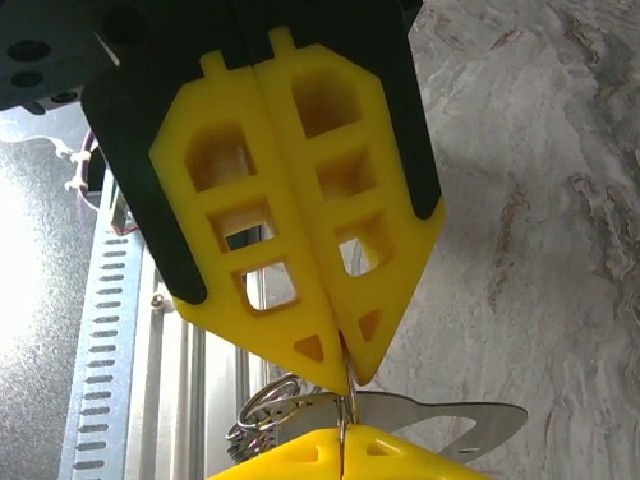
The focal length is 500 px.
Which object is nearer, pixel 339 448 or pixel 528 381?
pixel 339 448

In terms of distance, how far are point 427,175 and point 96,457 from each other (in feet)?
1.017

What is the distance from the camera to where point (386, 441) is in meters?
0.082

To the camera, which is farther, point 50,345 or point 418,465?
point 50,345

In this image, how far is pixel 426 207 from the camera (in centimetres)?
8.8

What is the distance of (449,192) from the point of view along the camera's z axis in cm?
41.6

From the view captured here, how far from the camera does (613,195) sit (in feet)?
1.357

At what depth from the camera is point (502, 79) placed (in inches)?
19.31

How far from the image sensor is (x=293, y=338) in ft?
0.292

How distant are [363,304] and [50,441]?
30.9 centimetres

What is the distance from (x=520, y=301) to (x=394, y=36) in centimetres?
32.1

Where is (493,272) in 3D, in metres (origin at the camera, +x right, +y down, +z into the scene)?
(0.132, 0.025, 0.375)

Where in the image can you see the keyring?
[267,406]

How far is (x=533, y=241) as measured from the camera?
1.277 ft

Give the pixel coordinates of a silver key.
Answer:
[449,420]

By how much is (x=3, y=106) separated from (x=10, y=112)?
1.397 ft

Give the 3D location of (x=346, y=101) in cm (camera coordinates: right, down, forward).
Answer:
(0.5, -2.3, 8.5)

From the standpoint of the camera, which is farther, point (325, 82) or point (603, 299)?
point (603, 299)

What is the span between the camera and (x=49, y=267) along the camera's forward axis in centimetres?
38.1
